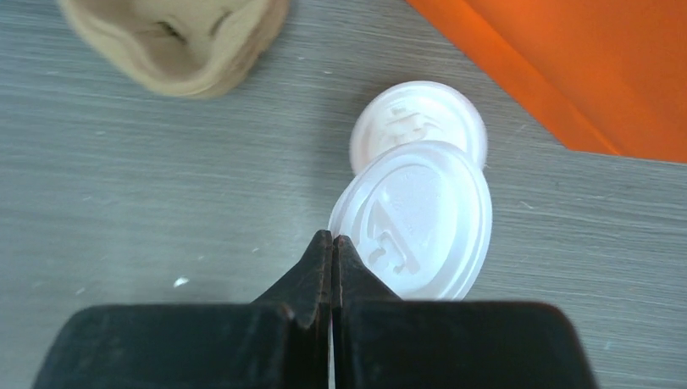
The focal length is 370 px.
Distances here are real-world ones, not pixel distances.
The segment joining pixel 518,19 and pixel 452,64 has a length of 80 millimeters.
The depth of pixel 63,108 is 273 millimeters.
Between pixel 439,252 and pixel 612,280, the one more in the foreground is pixel 439,252.
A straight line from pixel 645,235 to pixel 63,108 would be 476 millimeters long.
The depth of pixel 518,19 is 199 millimeters.
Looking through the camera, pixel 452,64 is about 278 millimeters away.
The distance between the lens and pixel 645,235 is 304 millimeters.
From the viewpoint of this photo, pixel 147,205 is 287 millimeters away.
